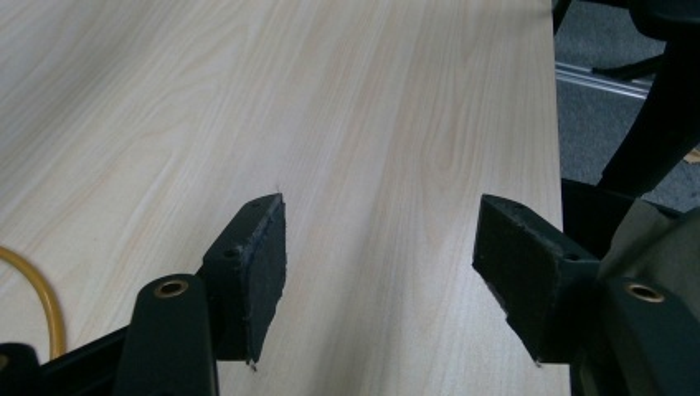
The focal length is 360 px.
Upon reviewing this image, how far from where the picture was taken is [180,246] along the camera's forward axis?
0.18m

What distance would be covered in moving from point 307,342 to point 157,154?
14.0 cm

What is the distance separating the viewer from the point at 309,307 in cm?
17.0

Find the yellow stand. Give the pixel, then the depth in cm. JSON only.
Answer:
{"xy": [45, 301], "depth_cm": 16.3}

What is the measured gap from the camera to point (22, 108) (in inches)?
8.78

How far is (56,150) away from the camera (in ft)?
0.68

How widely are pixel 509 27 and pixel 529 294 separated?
284 mm

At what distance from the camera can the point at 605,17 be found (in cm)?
150.1

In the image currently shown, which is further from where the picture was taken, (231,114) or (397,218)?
(231,114)

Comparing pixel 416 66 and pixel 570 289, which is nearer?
pixel 570 289

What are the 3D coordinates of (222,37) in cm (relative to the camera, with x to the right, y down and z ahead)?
(-9.5, -12.0, 26.7)

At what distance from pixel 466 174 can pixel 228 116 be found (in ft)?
0.50

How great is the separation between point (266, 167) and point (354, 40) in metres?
0.13

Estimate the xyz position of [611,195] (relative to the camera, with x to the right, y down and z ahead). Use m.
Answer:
(0.311, -0.002, 0.419)

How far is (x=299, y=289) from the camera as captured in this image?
0.17m

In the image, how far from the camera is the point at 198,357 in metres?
0.05

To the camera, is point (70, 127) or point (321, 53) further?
point (321, 53)

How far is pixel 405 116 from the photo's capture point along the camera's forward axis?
235 mm
